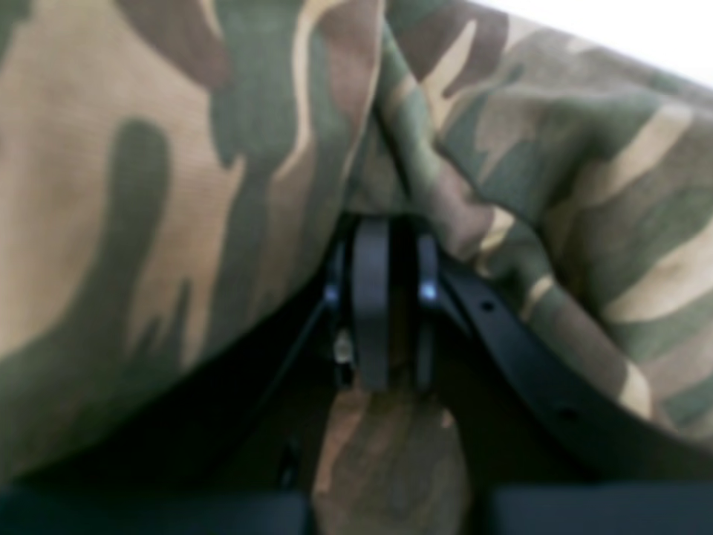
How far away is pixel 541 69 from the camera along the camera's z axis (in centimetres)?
10.2

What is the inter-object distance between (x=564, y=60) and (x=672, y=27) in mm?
41

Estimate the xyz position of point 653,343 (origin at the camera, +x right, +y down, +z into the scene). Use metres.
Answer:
(0.067, 0.017, 0.086)

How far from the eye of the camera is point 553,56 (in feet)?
0.334

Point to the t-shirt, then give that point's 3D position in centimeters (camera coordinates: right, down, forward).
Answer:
(661,245), at (6.9, -0.5, 8.5)

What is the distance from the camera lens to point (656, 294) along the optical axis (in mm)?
85

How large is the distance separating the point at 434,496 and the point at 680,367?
68 millimetres

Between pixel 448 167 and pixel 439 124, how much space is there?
1.3 centimetres

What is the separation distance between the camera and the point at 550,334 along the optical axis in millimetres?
90

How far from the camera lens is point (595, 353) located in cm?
8.7

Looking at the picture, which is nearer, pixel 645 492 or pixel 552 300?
pixel 645 492

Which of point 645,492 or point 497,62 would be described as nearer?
point 645,492

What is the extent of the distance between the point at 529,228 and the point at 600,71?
4.4cm

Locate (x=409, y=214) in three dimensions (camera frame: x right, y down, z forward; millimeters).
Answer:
(14, -14, 106)

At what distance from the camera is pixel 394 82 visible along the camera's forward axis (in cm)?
10.4

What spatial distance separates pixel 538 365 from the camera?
63 millimetres

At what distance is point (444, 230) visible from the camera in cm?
10.1
